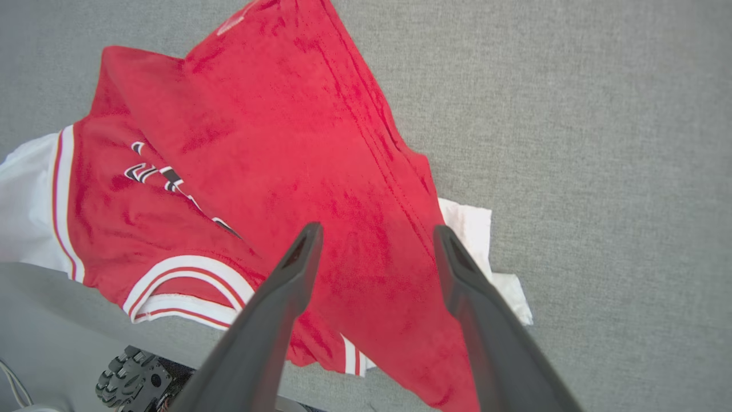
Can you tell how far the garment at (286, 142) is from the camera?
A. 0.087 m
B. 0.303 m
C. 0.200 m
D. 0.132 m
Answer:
C
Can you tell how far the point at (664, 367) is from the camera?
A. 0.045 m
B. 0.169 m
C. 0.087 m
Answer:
B
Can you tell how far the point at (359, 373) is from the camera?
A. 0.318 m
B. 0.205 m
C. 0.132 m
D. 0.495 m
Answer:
B
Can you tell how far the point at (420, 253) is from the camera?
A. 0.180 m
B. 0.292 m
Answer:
A
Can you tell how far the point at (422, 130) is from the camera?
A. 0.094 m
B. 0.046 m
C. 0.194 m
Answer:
C
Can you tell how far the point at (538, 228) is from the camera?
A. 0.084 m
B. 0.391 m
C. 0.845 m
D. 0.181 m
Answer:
D
